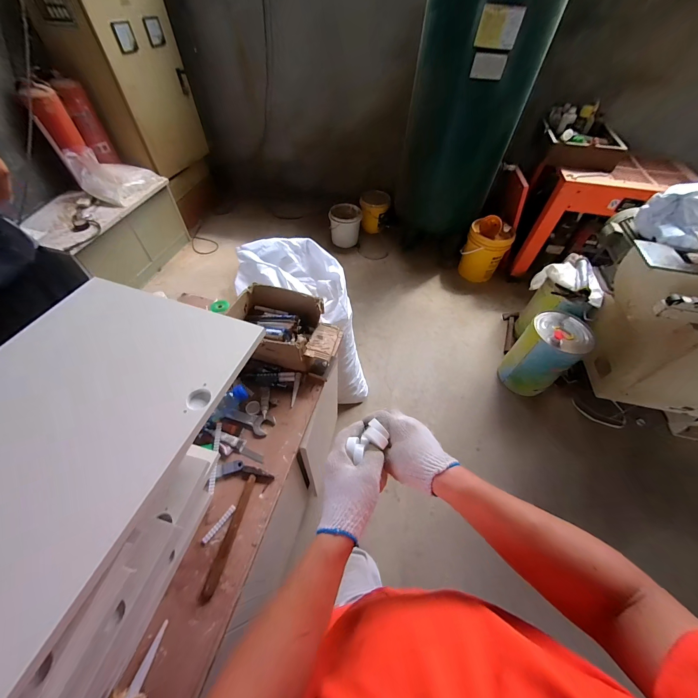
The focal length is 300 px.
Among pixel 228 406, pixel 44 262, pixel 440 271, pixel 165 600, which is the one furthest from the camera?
pixel 440 271

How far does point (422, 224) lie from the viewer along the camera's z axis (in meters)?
2.335

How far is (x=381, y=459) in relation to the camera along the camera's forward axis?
413 mm

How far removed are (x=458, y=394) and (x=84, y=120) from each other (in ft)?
9.137

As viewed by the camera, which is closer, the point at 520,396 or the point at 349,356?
the point at 349,356

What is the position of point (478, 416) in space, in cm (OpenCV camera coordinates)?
(73.7, 38.4, 169.0)

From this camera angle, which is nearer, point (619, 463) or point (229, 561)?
point (229, 561)

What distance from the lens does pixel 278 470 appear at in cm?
71.0

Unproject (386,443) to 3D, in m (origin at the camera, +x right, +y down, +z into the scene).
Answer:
(0.053, 0.134, 0.422)

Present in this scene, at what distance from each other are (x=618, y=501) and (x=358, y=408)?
4.595ft

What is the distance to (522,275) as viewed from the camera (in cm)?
229.6

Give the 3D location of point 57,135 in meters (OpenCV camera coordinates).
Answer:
(-1.660, -1.216, 1.685)

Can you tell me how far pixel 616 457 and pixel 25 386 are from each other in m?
2.357

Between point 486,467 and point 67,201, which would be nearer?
point 486,467

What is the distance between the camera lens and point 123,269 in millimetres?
1960

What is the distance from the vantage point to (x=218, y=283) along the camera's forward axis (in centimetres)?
206.8

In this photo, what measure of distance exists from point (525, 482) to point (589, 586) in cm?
151.0

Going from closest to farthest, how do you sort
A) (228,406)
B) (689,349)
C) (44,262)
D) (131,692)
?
(131,692)
(228,406)
(44,262)
(689,349)

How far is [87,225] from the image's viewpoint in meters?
1.636

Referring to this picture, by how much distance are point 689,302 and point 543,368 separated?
67.8 cm

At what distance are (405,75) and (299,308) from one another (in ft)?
7.084

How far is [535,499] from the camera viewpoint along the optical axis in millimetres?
1551

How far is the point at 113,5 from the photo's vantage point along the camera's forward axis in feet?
5.274
